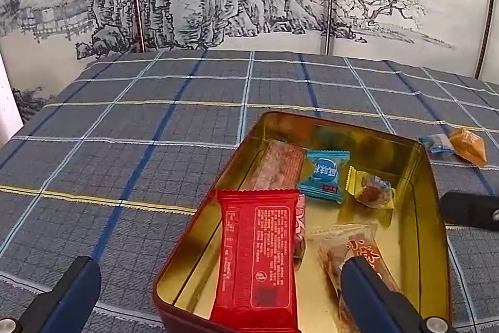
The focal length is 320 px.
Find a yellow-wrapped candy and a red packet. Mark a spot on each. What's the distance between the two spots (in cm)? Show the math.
Yellow-wrapped candy: pixel (371, 187), depth ≈ 26.8 cm
Red packet: pixel (257, 260), depth ≈ 20.8 cm
Gap across the image ≈ 12.1 cm
Depth gap = 26.8 - 20.8 = 6.0 cm
Distance = sqrt(gap across the image^2 + depth gap^2) = sqrt(12.1^2 + 6.0^2) = 13.5 cm
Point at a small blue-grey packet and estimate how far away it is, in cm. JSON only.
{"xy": [435, 143], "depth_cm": 33.4}
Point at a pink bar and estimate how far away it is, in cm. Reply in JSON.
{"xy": [280, 166], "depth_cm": 30.1}
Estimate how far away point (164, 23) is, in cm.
75.7
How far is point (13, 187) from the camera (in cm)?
32.1
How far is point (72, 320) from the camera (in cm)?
8.1
